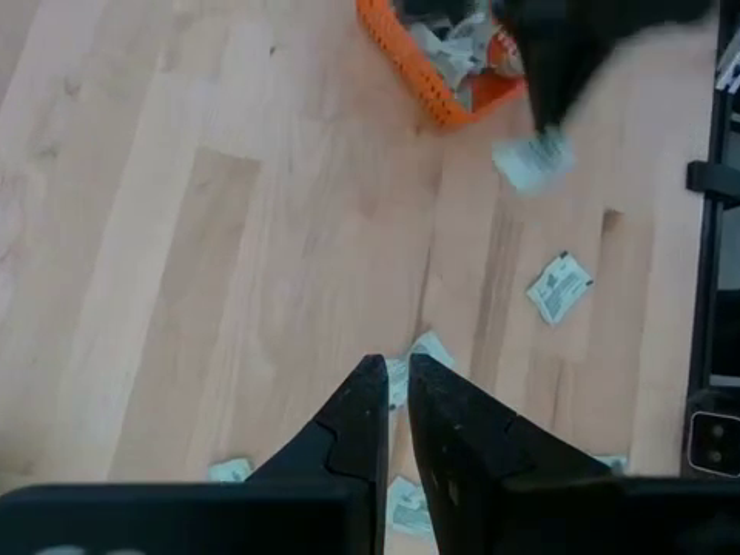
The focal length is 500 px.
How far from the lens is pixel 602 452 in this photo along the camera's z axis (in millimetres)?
391

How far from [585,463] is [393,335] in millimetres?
314

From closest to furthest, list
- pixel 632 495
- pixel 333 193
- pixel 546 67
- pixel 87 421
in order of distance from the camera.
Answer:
pixel 632 495 → pixel 546 67 → pixel 87 421 → pixel 333 193

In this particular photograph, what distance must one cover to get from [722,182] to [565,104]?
262mm

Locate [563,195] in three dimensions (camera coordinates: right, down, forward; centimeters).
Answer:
(16.1, -6.9, 42.3)

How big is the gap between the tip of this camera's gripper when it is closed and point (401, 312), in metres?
0.271

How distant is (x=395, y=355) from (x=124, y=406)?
19.5 cm

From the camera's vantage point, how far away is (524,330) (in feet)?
1.299

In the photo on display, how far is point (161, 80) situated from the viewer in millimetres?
376

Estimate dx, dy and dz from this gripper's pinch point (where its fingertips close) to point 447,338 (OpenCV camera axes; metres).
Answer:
(0.054, 0.026, 0.273)

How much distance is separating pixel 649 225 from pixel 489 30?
21.2 centimetres

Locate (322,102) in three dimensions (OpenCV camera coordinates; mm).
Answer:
(-38, -140, 398)

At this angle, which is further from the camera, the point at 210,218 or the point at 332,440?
the point at 210,218

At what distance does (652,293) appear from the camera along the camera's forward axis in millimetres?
423

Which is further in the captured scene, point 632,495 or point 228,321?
point 228,321

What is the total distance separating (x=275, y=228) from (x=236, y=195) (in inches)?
1.52

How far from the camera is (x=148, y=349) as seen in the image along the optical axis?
343 millimetres

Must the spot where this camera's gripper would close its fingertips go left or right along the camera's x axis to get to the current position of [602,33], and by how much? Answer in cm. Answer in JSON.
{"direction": "right", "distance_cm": 10.9}

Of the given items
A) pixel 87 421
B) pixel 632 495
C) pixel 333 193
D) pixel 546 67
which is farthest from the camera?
pixel 333 193

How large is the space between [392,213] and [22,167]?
0.273 m

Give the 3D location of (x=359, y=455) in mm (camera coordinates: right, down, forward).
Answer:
(-1, 23, 63)

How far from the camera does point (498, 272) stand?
0.400 meters

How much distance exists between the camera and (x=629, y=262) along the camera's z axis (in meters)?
0.424

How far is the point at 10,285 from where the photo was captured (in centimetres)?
33.3

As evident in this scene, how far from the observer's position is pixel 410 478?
1.181 feet

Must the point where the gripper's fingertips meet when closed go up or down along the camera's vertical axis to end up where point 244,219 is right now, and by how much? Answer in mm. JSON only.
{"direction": "up", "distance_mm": 63}

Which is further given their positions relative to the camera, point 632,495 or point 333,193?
point 333,193
